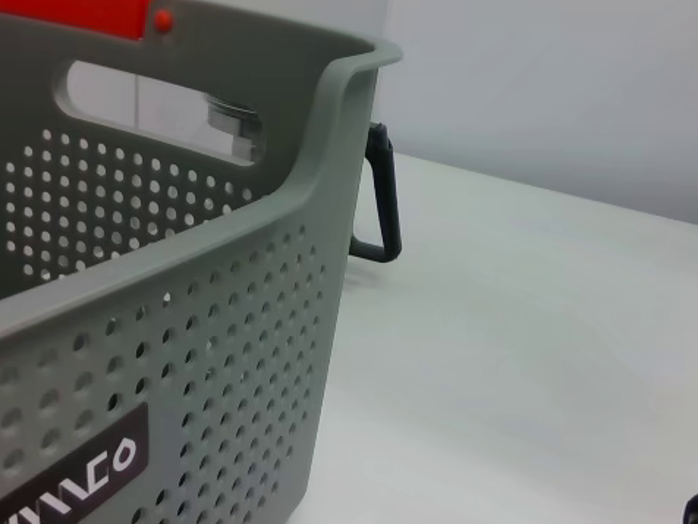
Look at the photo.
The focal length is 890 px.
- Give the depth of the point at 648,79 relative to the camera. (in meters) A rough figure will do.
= 0.87
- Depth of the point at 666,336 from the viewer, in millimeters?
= 592
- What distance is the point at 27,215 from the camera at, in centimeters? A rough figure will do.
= 44
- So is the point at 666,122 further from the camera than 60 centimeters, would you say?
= Yes.
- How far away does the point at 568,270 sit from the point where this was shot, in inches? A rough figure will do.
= 27
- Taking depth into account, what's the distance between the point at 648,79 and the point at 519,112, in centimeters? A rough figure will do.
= 13
